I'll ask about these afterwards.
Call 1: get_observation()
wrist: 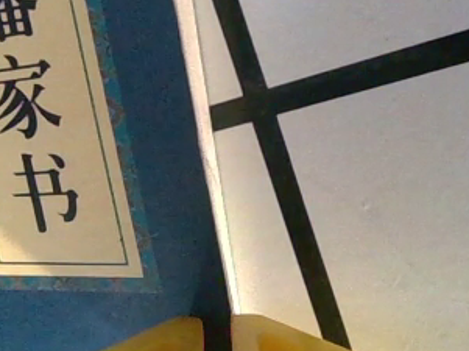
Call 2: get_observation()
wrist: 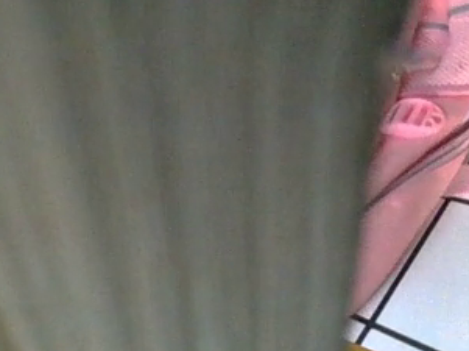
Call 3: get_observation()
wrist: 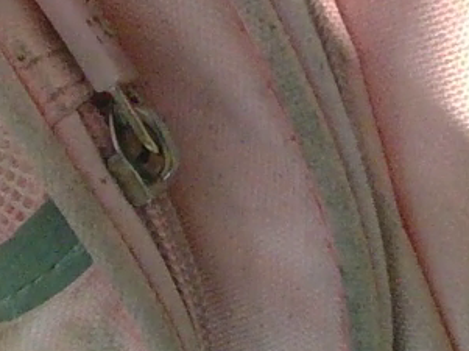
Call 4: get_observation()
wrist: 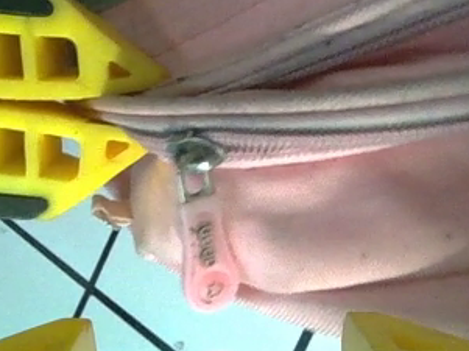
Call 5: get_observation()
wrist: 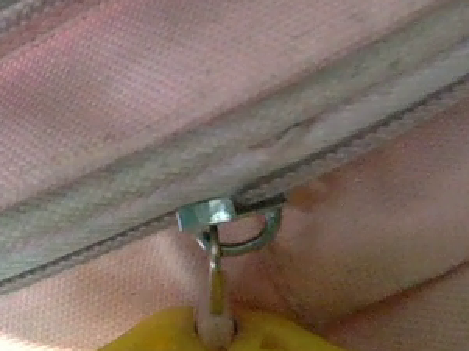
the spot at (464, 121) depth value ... 4 inches
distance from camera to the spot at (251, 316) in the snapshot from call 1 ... 4 inches
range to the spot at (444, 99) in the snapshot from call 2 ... 16 inches
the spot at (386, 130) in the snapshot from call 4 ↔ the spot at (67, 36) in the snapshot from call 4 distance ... 3 inches
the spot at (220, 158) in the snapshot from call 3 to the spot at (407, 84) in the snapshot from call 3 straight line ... 1 inch
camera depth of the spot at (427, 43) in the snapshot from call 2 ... 18 inches
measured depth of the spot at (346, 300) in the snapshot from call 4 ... 6 inches
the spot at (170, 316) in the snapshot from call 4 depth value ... 10 inches
